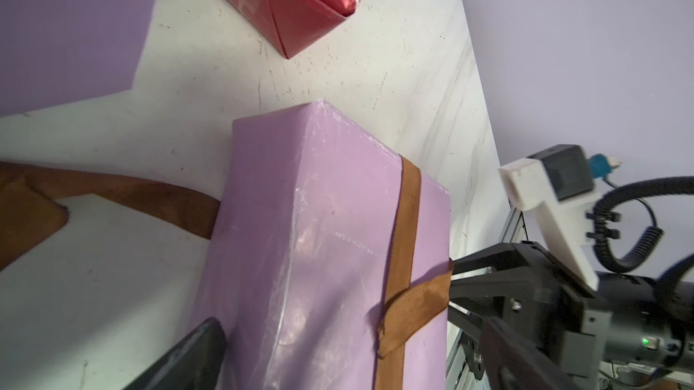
From the wrist camera view, how far is the brown ribbon @ 412,305 from the fingertips? A rough figure will do.
5 cm
